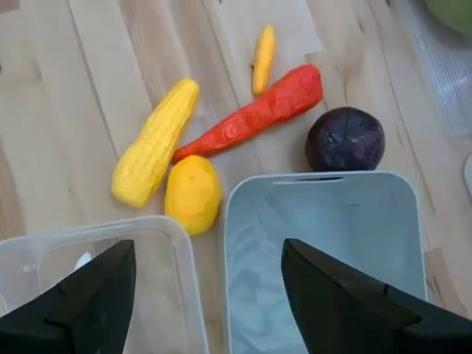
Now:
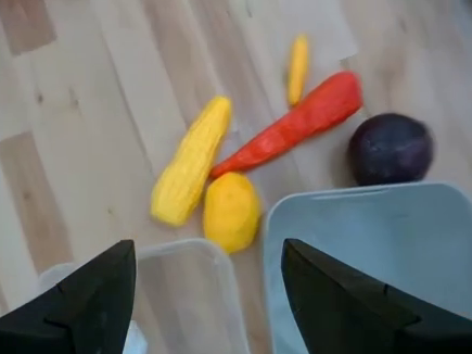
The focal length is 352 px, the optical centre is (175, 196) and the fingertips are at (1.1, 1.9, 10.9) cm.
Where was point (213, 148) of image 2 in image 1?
[178, 129]
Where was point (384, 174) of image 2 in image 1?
[339, 163]
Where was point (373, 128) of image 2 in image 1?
[331, 121]
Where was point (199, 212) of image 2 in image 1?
[161, 192]
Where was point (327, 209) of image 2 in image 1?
[285, 192]
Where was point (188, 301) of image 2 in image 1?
[145, 281]
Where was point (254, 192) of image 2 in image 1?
[216, 176]
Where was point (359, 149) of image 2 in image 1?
[317, 139]
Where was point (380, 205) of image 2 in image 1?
[334, 192]
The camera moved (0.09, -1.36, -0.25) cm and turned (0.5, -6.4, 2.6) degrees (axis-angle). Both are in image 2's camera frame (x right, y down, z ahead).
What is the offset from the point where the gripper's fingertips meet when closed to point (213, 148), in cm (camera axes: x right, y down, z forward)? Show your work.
In image 1: (178, 129)
Lens distortion: small
With the camera's turn undone = (178, 129) rotated by (-0.5, 6.4, -2.6) degrees = (214, 131)
Disparity in y = 131 - 148 = -17 px
Pixels from centre = 131 - 196 = -65 px
Depth = (focal length * move down - pixels from centre * move ahead) / disparity = (352 * (-1.36) - (-65) * (-0.25)) / (-17) = (-478.72 - 16.25) / (-17) = -494.97 / (-17) = 29.1 cm
Right of the camera = (x - centre x) * depth / focal length = (213 - 175) * 29.1 / 352 = 3.1 cm
Down from the camera = (y - centre y) * depth / focal length = (148 - 196) * 29.1 / 352 = -4.0 cm
From the fingertips = (right, down, depth) - fingertips = (3.1, -4.0, 29.1) - (1.1, 1.9, 10.9) = (2.0, -5.9, 18.2) cm
Between the fingers? no
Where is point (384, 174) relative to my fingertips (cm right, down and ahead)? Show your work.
In image 1: (339, 163)
Lens distortion: small
With the camera's turn undone = (339, 163) rotated by (-0.5, 6.4, -2.6) degrees = (388, 155)
Disparity in y = 155 - 174 = -19 px
Pixels from centre = 155 - 196 = -41 px
Depth = (focal length * move down - pixels from centre * move ahead) / disparity = (352 * (-1.36) - (-41) * (-0.25)) / (-19) = (-478.72 - 10.25) / (-19) = -488.97 / (-19) = 25.7 cm
Right of the camera: about 15.4 cm
Down from the camera: about -1.7 cm
From the fingertips = (right, down, depth) - fingertips = (15.4, -1.7, 25.7) - (1.1, 1.9, 10.9) = (14.3, -3.6, 14.8) cm
Between the fingers? no
